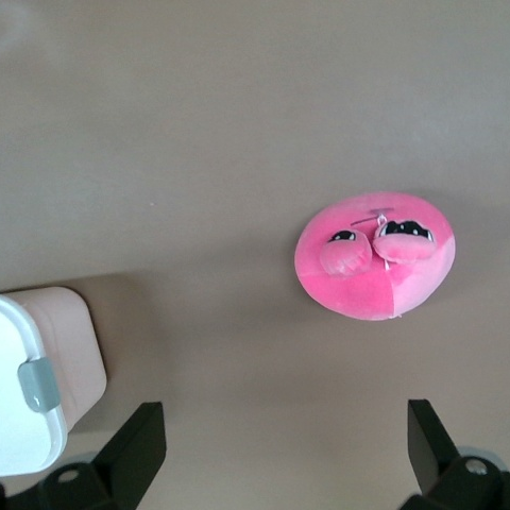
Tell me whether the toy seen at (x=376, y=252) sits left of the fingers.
no
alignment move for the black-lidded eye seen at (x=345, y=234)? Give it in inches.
right by 1.8 inches, then up by 2.1 inches
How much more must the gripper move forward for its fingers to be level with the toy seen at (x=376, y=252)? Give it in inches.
roughly 9.8 inches
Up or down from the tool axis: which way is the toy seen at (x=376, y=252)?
up
